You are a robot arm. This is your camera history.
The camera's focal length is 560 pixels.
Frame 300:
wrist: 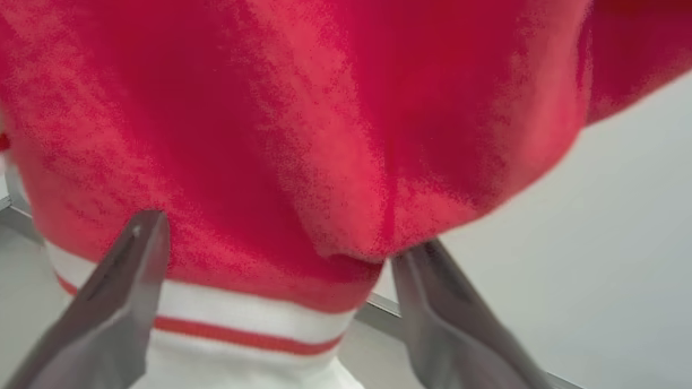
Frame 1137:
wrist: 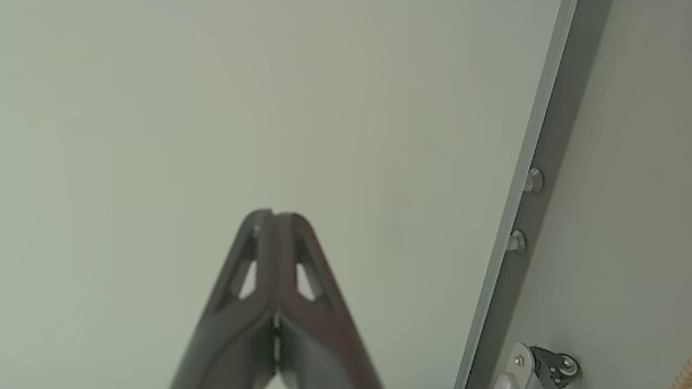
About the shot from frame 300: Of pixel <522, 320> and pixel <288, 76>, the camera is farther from pixel <522, 320>.
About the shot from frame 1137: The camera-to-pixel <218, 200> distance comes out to 707 millimeters.
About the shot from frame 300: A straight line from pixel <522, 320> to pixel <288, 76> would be 648 millimeters long.
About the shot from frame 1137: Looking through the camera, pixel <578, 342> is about 801 millimeters away.
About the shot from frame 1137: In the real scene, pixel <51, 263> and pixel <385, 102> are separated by 481 millimeters, point to point.
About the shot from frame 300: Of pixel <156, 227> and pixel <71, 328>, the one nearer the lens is pixel <71, 328>.
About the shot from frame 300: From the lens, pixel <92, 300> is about 79 millimeters away.
